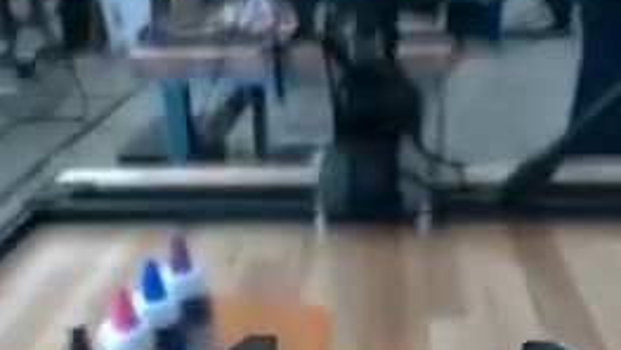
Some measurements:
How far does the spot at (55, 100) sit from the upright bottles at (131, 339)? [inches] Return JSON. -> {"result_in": 175.5}
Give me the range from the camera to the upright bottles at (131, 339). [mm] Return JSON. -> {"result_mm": 418}
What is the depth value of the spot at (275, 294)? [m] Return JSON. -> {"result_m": 0.675}
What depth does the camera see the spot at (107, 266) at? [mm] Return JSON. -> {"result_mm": 747}
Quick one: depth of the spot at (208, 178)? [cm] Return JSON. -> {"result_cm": 94.9}
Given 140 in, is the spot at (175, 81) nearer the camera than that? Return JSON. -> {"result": true}
